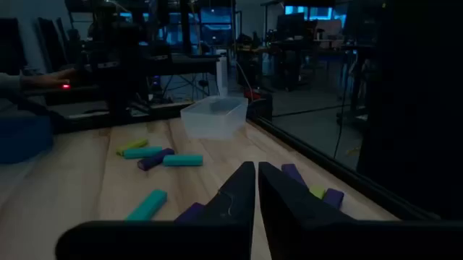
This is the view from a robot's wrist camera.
[request] Is the green block near (x=172, y=159) rightward of where the gripper currently is?
[reply] no
[request] Is the separation between the purple block near (x=150, y=162) and the tool tip below 1 meter?
[reply] yes
[request] Along the gripper's pointing direction, how far is the fingertip plane from the green block near (x=172, y=159) in metres? A rough figure will do.
[reply] 0.32
